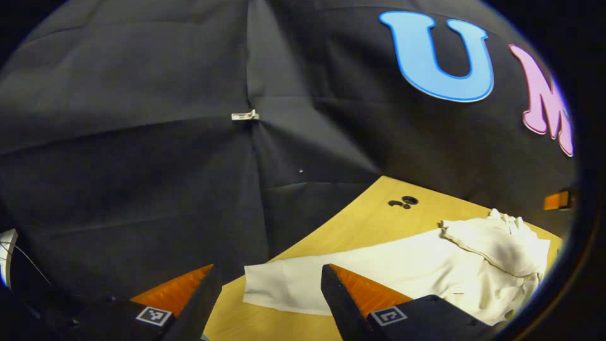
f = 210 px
> Give an estimate of the distance between the outstretched sleeve at column 366, row 260 and the surface at column 203, row 254. A rough figure will do. Answer in a sentence.
A string stretched from the outstretched sleeve at column 366, row 260 to the surface at column 203, row 254 would measure 20 in.
> Identify whichever of the surface at column 144, row 263 and the outstretched sleeve at column 366, row 260 lies farther from the camera. Answer in a sentence.
Between the surface at column 144, row 263 and the outstretched sleeve at column 366, row 260, the object deeper in the scene is the surface at column 144, row 263.
> So how far away from us is the surface at column 185, row 205 in this picture? A rough figure will do. Answer in a sentence.
The distance between the lens and the surface at column 185, row 205 is 20 in.
> depth from camera for the surface at column 388, row 228
A rough figure will do. Answer in a sentence.
The photo places the surface at column 388, row 228 at a depth of 18 in.
> The surface at column 203, row 254 is how far from the camera? A rough figure will do. Answer in a sentence.
In this image, the depth of the surface at column 203, row 254 is roughly 21 in.
